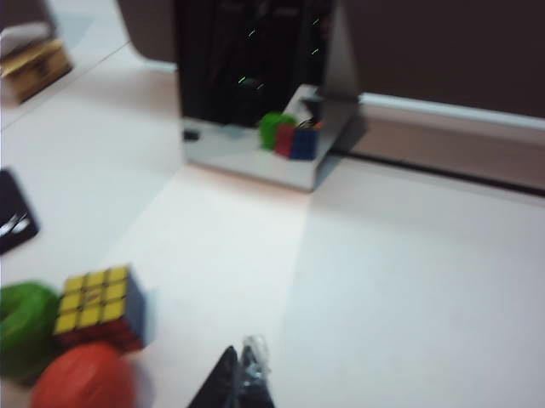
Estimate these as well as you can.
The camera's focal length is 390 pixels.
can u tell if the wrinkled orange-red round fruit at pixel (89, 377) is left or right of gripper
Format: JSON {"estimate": "left"}
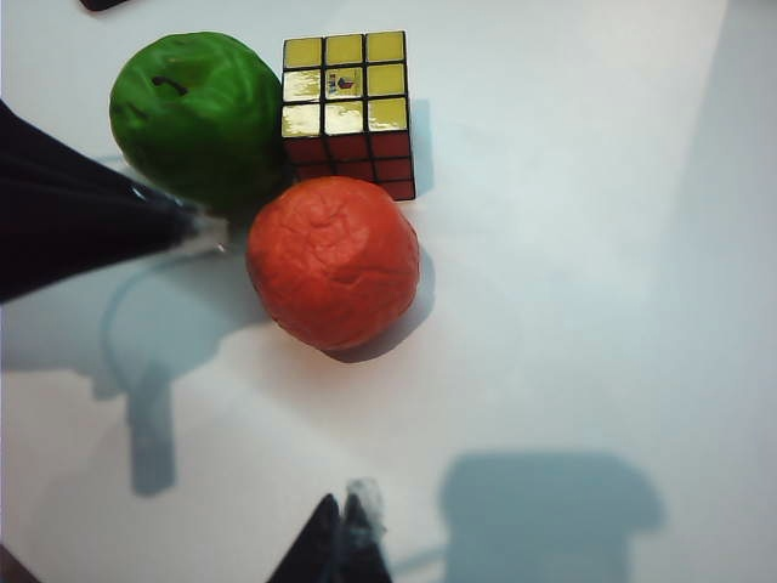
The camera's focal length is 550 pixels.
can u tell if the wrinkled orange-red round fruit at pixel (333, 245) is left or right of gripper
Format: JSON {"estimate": "left"}
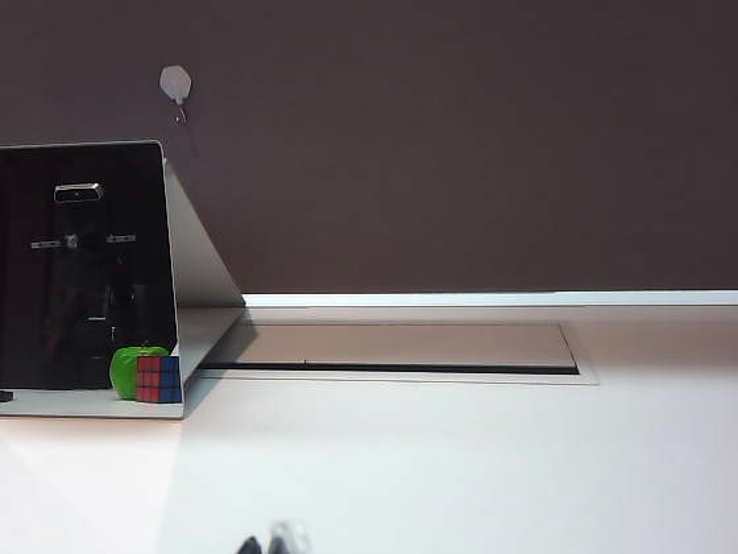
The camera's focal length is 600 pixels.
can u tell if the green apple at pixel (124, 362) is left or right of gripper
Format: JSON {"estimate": "left"}
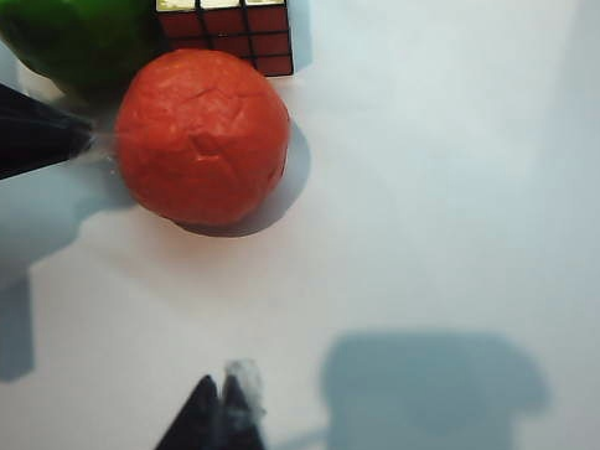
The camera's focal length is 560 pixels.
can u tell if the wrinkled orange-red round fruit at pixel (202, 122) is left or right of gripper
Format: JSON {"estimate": "left"}
